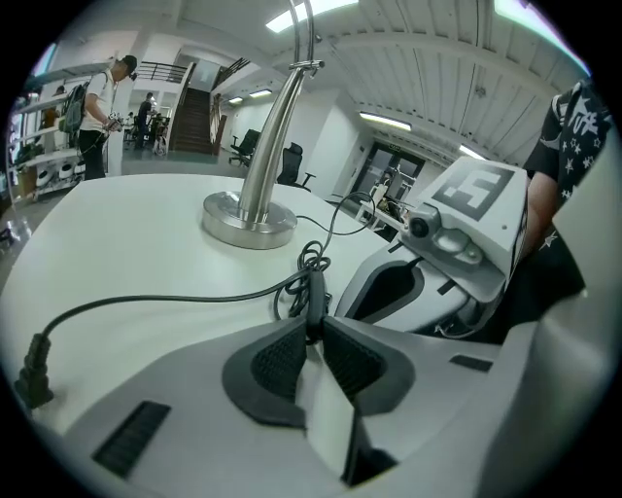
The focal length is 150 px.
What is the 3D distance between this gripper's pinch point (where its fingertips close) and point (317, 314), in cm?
0.7

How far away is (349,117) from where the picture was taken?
2.914m

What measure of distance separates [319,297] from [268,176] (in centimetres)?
16.3

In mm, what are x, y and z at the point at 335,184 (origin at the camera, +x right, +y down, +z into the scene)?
(688, -1855, 4096)

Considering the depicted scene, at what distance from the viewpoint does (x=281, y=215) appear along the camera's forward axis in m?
0.239

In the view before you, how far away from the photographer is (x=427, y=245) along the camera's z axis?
0.340 ft

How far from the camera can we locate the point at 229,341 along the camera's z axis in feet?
0.212

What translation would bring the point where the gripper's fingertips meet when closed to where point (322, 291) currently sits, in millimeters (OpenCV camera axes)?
(1, -14, 19)

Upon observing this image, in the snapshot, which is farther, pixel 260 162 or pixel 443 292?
pixel 260 162

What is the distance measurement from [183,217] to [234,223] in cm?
9.6

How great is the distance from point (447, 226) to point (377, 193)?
172.6cm

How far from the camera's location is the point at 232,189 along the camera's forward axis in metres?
0.335

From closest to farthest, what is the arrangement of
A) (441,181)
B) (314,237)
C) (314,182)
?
(441,181) < (314,237) < (314,182)

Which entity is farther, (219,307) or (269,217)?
(269,217)

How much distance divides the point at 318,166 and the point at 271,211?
3621 millimetres

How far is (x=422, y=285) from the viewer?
0.305 ft

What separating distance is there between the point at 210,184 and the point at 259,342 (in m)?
0.392

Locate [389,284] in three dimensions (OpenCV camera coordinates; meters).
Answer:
(0.071, 0.034, 0.125)

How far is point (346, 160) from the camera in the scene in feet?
12.509

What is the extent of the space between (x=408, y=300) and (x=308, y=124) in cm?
393.5

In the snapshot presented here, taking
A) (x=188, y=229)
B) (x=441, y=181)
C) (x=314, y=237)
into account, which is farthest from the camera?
(x=314, y=237)

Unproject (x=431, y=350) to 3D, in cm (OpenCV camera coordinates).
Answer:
(5.6, 4.9, 4.9)

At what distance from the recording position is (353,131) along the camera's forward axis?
3.303 m

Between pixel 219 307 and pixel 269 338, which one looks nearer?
pixel 269 338

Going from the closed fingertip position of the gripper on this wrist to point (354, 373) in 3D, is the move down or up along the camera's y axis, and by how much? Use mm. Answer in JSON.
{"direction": "down", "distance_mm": 26}

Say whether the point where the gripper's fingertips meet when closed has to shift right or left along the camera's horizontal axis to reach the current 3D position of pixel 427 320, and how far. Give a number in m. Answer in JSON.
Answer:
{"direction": "right", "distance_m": 0.066}

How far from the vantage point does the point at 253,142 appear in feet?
10.301
